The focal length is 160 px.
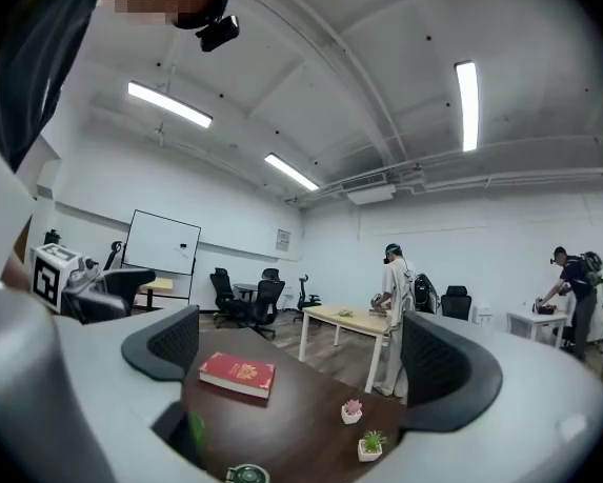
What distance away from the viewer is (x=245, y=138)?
251.5 centimetres

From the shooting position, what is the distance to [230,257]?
336.5cm

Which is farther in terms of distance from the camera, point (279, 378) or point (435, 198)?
point (435, 198)

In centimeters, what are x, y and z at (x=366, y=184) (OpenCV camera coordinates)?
(125.7, -108.3, 281.8)

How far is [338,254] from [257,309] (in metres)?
2.412

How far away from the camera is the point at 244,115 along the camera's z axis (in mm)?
2046

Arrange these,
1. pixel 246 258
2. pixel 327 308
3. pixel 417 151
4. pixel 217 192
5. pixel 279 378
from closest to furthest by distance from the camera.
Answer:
pixel 279 378, pixel 327 308, pixel 417 151, pixel 217 192, pixel 246 258

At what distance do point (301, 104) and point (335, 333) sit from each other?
423.6 centimetres

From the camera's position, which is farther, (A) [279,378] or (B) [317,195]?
(B) [317,195]

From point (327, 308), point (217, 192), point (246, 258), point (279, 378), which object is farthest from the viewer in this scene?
point (246, 258)

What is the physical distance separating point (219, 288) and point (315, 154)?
10.925ft

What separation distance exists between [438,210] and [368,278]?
6.461ft

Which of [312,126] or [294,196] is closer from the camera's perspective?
[312,126]

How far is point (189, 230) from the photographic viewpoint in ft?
8.412

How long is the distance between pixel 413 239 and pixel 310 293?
111.44 inches

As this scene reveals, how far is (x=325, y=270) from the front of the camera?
4.086 m

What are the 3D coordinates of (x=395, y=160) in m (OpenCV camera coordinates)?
(1.779, -1.513, 2.545)

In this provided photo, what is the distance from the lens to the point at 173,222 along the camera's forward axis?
2.338 metres

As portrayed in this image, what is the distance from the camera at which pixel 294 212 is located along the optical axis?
4711mm

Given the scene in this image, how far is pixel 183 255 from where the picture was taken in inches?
97.28

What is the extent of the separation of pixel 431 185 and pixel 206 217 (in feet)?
14.045

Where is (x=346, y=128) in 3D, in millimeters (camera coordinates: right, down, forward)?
(772, -1880, 2261)

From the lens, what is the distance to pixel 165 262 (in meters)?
2.231
